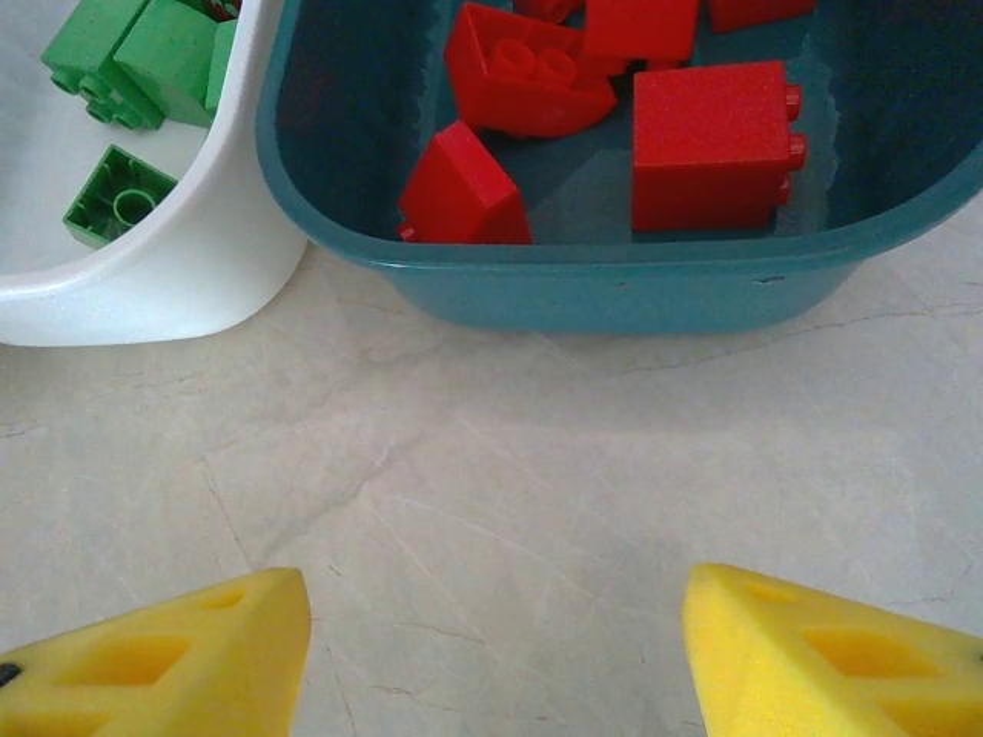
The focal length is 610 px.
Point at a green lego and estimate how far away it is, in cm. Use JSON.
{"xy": [125, 188], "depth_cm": 20.7}
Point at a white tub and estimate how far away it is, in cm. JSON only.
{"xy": [209, 257], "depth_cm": 16.4}
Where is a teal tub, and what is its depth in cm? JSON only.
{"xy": [888, 69], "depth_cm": 15.8}
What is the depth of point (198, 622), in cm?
7.3
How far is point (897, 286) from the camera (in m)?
0.17
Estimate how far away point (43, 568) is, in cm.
19.4
